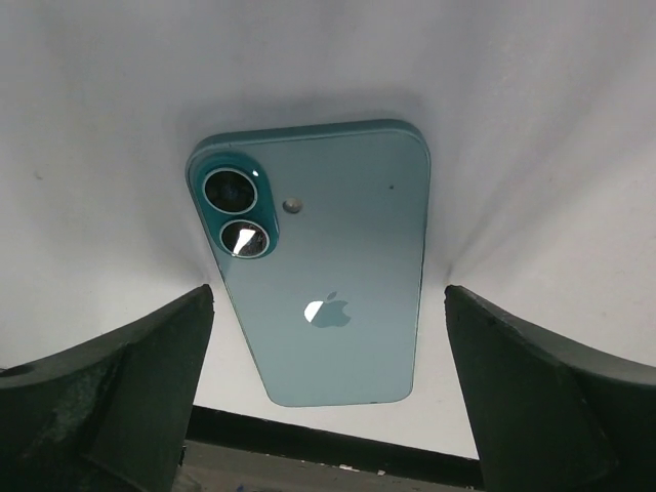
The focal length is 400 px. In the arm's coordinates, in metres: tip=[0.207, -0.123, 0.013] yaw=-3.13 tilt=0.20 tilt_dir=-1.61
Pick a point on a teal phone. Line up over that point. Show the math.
Teal phone: pixel (324, 278)
Where the gripper would land: (326, 282)
Gap right in the image ≈ -0.001 m
Gap up in the image ≈ 0.002 m
Image right, in the arm's axes = (cos(yaw), sin(yaw)) = (cos(-3.13), sin(-3.13)) = (-1.000, -0.012)
Image up, in the arm's axes = (-sin(yaw), cos(yaw)) = (0.012, -1.000)
Move = gap right × image right + gap up × image up = -0.001 × (-1.000, -0.012) + 0.002 × (0.012, -1.000) = (0.001, -0.002) m
Goal = tip + move = (0.207, -0.123) + (0.001, -0.002) = (0.208, -0.125) m
Length of the move = √(0.001² + (-0.002)²) = 0.002 m
Already lined up (within 0.02 m)? 0.002 < 0.02, so yes
